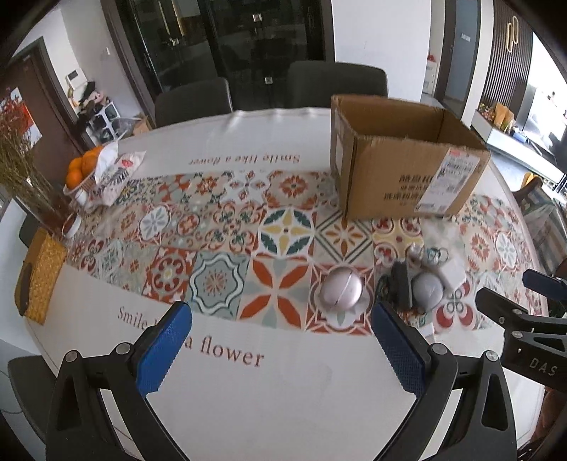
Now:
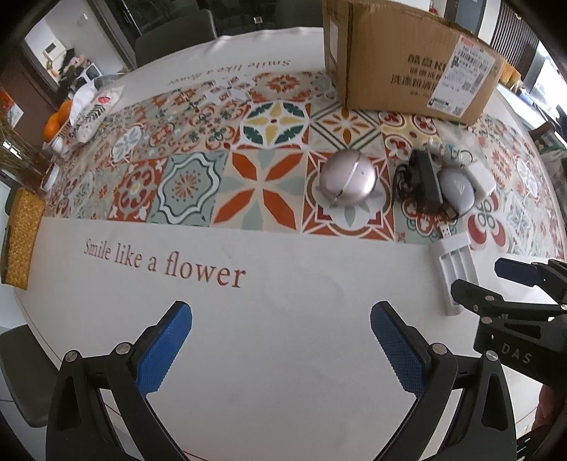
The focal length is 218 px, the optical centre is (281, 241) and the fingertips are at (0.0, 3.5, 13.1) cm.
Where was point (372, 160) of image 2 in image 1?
[362, 270]
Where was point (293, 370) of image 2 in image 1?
[296, 422]
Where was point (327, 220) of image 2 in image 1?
[324, 321]
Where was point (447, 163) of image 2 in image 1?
[424, 265]
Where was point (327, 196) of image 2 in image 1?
[325, 305]
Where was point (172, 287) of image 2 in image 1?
[206, 362]
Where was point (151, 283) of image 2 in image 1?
[188, 356]
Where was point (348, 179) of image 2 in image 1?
[340, 295]
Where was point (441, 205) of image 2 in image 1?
[411, 307]
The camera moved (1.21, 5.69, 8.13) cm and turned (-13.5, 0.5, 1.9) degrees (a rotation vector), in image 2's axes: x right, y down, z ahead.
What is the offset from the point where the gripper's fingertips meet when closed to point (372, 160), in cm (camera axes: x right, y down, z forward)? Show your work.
Same point in image 1: (362, 270)
Lens distortion: too large to triangulate
Depth ≈ 21.3 cm
Right of the camera ≈ 10.1 cm
Down from the camera ≈ -8.9 cm
Offset = (right, down, depth) - fingertips = (10.1, -8.9, 21.3) - (0.0, 3.5, 13.1) = (10.1, -12.4, 8.2) cm
Is that point where the fingertips would close? no
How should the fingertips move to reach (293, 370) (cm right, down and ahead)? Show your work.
Same point in image 1: (296, 422)
Lens distortion: too large to triangulate
Depth ≈ 16.3 cm
Right of the camera ≈ 1.0 cm
Down from the camera ≈ 11.1 cm
Offset = (right, down, depth) - fingertips = (1.0, 11.1, 16.3) - (0.0, 3.5, 13.1) = (1.0, 7.6, 3.2) cm
Is that point where the fingertips would close? no
